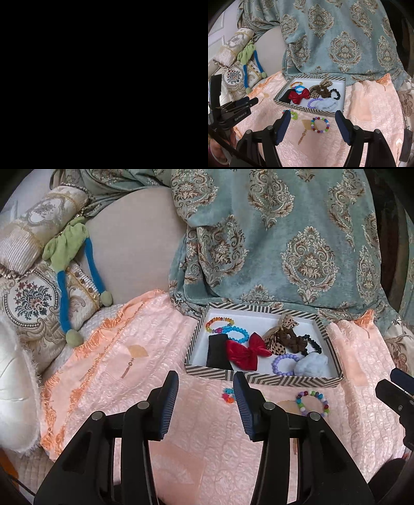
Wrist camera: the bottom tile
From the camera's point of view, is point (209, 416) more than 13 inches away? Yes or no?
No
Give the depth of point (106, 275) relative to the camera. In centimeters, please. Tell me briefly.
Along the camera's viewing axis, point (106, 275) is 60.5 centimeters out.
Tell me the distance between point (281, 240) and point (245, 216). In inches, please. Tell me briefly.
Taking depth into account, point (281, 240) and point (245, 216) are 5.4 inches apart.
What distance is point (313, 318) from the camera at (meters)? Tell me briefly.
Measured from the camera, point (313, 318) is 0.393 meters away.
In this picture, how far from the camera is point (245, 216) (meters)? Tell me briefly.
The z-distance from the camera to point (245, 216) is 0.372 meters.
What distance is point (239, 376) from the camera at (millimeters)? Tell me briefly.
In camera coordinates, point (239, 376) has a depth of 110 millimeters.
